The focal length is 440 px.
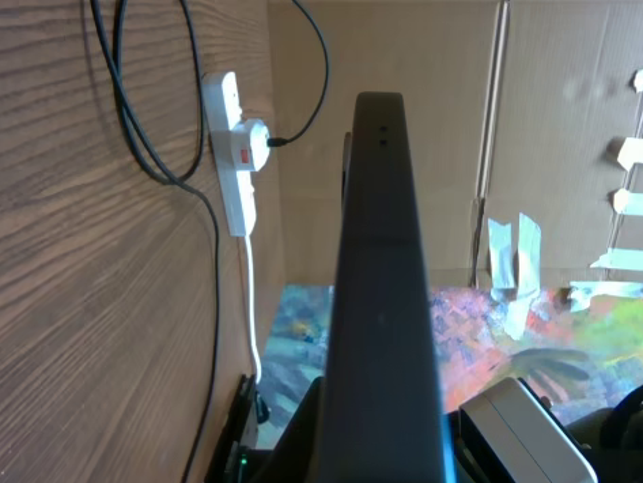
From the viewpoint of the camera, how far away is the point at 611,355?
114.7cm

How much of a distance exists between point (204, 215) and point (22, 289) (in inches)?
10.63

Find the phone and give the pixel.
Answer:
[378,270]

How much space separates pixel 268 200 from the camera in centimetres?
84.9

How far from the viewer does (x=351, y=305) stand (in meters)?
0.07

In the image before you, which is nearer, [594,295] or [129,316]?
[129,316]

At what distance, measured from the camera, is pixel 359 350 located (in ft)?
0.21

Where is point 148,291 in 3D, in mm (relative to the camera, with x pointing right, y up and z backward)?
(-141, -41, -371)

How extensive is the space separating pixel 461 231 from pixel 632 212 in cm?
39.7

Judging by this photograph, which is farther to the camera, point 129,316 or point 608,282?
point 608,282

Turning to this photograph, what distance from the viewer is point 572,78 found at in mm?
852

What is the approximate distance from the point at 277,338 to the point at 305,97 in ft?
2.01

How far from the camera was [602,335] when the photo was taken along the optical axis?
3.671 feet

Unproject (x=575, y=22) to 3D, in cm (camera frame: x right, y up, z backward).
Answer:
(48.5, 41.8, -81.1)

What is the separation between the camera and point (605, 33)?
815mm

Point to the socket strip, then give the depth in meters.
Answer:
(234, 147), 0.512 meters

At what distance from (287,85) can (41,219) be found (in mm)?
712

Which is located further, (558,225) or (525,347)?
(525,347)

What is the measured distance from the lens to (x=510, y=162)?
0.93 m
